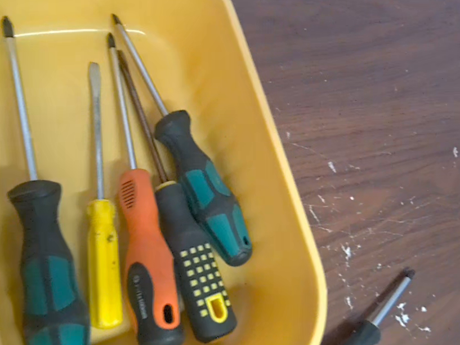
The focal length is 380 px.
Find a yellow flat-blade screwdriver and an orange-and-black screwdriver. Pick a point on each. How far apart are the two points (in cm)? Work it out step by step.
Yellow flat-blade screwdriver: at (102, 245), depth ≈ 21.6 cm
Orange-and-black screwdriver: at (147, 261), depth ≈ 21.1 cm
Offset across the image ≈ 2.7 cm
Depth offset = 21.6 − 21.1 = 0.5 cm
Total distance = √(offset across the image² + depth offset²) = √(2.7² + 0.5²) = 2.7 cm
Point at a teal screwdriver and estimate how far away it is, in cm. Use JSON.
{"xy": [54, 310], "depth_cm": 18.4}
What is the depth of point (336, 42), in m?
0.370
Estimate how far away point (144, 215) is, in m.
0.224
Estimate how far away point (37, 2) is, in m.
0.238
